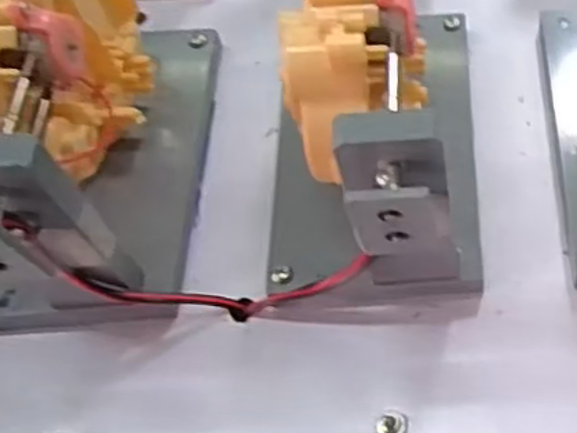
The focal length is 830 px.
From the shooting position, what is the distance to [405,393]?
0.252m

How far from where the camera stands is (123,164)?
1.018 ft

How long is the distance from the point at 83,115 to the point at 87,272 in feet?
0.154

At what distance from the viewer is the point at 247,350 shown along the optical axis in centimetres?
27.2

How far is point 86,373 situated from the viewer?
28.1 cm

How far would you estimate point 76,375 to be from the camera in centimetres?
28.1

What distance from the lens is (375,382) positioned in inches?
10.08

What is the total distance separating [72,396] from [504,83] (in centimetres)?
18.1

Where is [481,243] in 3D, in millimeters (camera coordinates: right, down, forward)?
(65, 9, 274)

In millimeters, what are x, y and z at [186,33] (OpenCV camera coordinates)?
(-35, -69, 337)

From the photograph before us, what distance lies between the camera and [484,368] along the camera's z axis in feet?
0.821

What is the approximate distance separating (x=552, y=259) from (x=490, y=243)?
0.072ft

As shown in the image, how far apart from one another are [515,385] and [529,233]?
5.5cm

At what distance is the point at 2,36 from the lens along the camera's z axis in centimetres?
25.2

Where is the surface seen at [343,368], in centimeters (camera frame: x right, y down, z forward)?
(1.9, 4.7, 26.1)

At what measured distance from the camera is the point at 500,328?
0.257m
